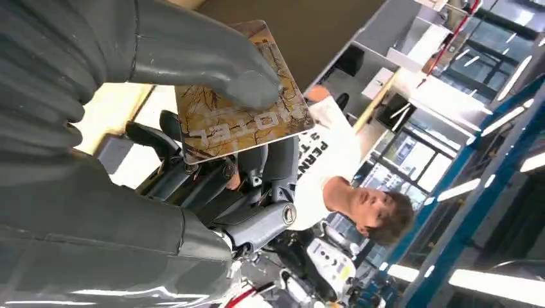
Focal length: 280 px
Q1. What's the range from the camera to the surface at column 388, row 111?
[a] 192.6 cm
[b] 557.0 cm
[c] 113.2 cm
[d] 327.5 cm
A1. d

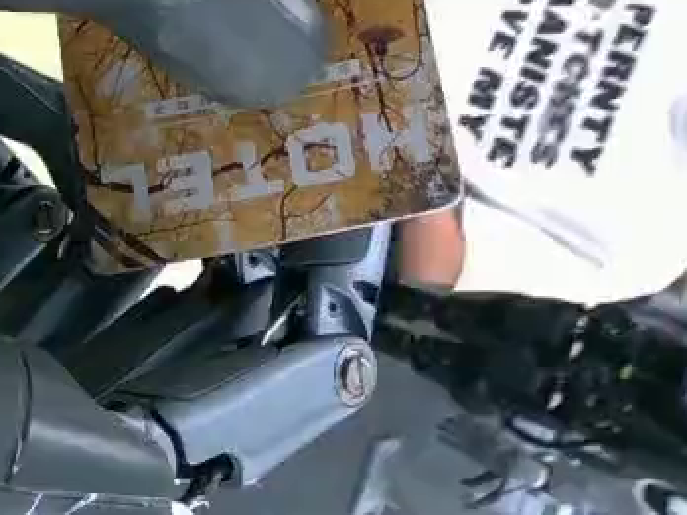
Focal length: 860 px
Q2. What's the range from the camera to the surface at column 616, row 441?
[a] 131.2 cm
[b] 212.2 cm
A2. b

